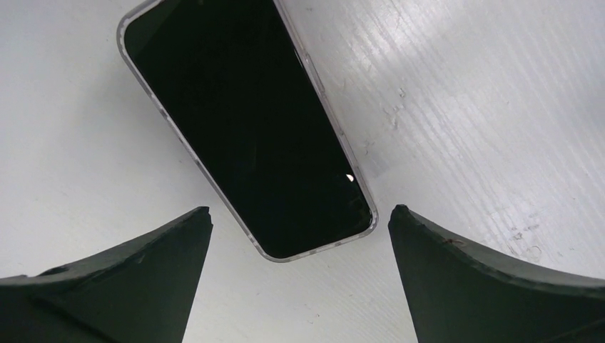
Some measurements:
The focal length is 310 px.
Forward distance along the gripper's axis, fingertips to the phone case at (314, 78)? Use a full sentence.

The approach-axis offset between the TCP and the phone case at (314, 78) is 48 millimetres.

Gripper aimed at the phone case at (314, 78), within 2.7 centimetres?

Nope.

